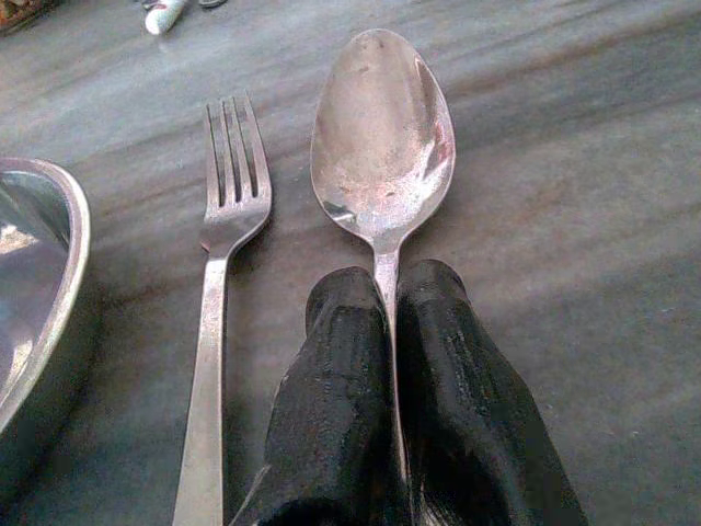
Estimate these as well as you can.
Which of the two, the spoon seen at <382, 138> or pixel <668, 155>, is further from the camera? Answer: the spoon seen at <382, 138>
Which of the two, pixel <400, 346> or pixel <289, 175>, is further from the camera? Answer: pixel <289, 175>
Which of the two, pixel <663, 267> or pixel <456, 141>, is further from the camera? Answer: pixel <456, 141>
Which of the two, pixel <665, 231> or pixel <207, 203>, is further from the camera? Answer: pixel <207, 203>
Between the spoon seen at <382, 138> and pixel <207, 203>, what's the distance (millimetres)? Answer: 62 millimeters
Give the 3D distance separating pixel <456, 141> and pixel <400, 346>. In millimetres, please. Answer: 73 millimeters
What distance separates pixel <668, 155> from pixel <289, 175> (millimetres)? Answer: 104 millimeters
